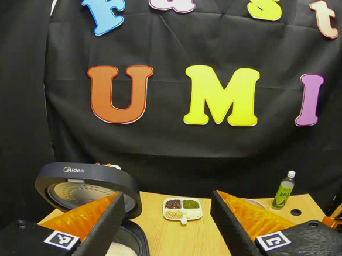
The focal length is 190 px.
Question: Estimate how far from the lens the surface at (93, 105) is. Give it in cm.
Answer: 80.8

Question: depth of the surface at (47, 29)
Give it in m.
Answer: 0.661

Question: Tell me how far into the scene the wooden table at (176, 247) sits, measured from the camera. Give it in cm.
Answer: 46.1

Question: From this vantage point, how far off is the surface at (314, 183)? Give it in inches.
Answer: 28.3

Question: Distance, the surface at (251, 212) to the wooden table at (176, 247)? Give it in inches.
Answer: 19.8

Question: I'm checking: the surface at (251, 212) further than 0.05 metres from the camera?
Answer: Yes.

